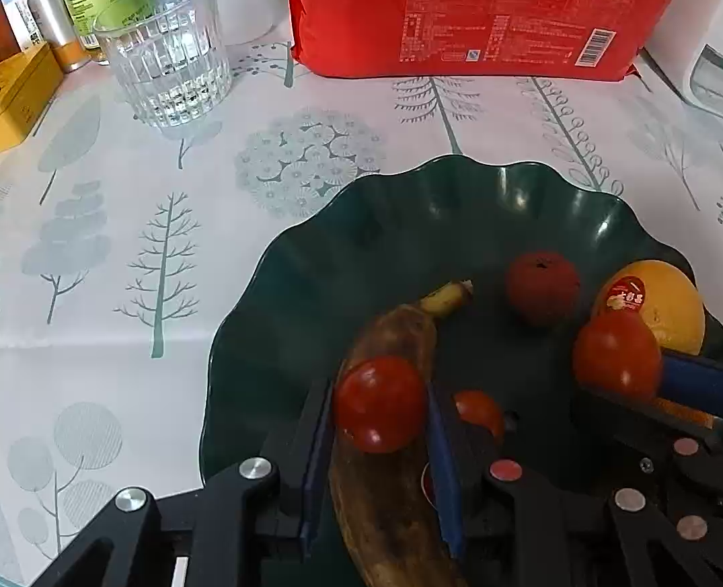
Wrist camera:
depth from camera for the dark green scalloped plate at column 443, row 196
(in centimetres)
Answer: 18.9
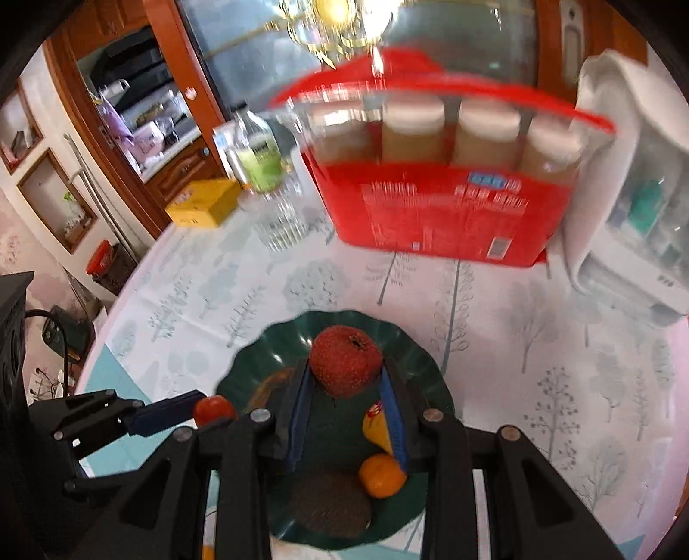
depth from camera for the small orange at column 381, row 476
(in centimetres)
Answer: 17.2
